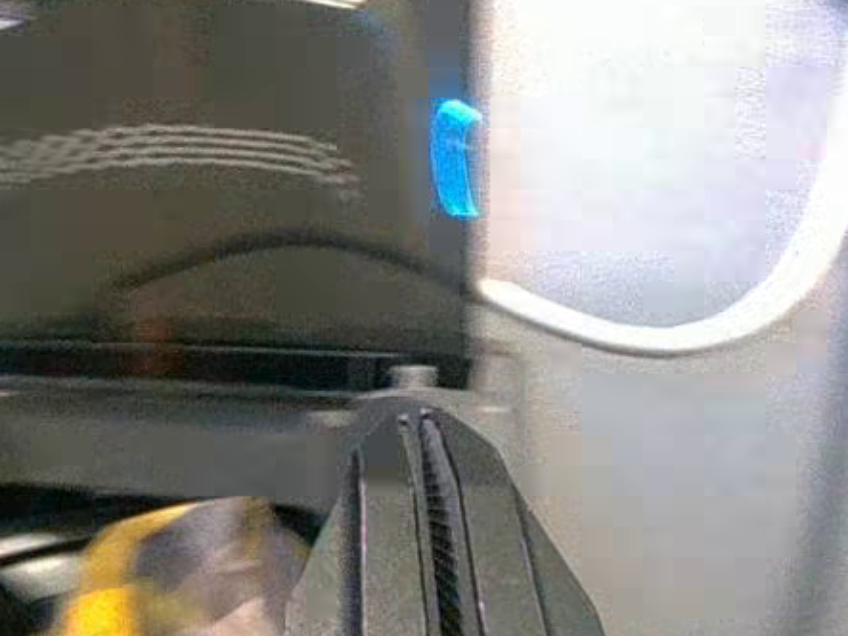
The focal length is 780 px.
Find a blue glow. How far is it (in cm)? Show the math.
Pixel: (454, 121)
Endpoints: (454, 217), (457, 100)
Size in pixels = √((457 - 454)² + (217 - 100)²) = 117 px
True size ≈ 7.0 cm
Depth = focal length · true size / size in pixels = 780 · 7.0 / 117 = 46.7 cm
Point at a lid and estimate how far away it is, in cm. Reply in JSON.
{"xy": [165, 136], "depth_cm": 48.9}
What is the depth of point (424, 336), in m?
0.461
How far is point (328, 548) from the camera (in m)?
0.082
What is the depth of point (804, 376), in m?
0.571
